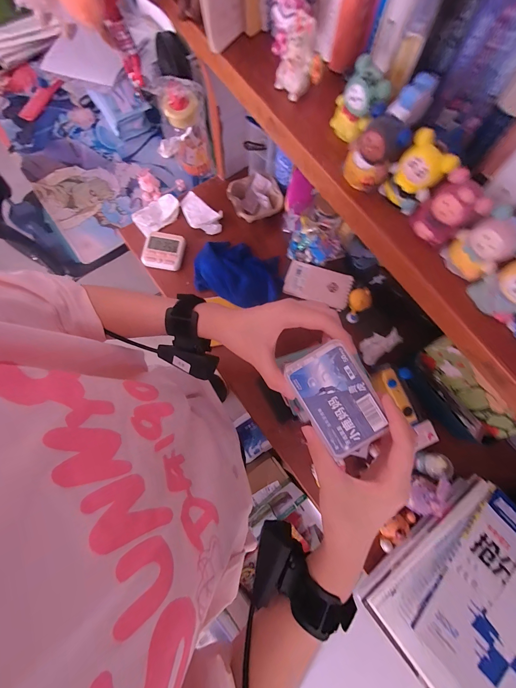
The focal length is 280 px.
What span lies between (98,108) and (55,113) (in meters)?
0.119

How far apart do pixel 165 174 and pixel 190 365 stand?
2.168 feet

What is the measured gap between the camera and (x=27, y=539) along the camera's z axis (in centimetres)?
14.4

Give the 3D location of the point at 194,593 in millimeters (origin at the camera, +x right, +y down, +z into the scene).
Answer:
(-46, 183, 203)

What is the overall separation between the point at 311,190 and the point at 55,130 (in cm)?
76.8

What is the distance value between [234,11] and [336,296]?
42.6 cm

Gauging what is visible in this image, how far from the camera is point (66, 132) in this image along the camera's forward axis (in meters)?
0.777

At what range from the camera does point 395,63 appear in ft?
0.748

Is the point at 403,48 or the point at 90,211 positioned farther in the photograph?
the point at 90,211

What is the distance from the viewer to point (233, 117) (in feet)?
1.781

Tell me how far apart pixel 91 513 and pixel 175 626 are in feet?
0.302

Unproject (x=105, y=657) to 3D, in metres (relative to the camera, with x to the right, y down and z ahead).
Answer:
(-0.080, 0.163, 0.144)

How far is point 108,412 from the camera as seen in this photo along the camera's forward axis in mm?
227

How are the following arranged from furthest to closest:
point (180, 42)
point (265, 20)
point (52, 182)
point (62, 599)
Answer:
point (52, 182) → point (180, 42) → point (265, 20) → point (62, 599)

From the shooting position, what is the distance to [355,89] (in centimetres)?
23.2

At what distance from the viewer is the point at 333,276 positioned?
0.582 meters

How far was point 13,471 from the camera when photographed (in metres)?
0.151

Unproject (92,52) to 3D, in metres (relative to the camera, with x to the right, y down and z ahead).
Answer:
(-0.465, -0.818, 0.778)

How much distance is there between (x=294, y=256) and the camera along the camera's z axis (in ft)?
1.983

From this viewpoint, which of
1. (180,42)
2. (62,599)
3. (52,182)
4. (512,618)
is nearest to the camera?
(62,599)

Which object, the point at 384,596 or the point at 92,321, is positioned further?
the point at 384,596

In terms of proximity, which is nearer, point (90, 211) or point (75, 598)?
point (75, 598)

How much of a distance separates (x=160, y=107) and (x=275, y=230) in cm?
34.5
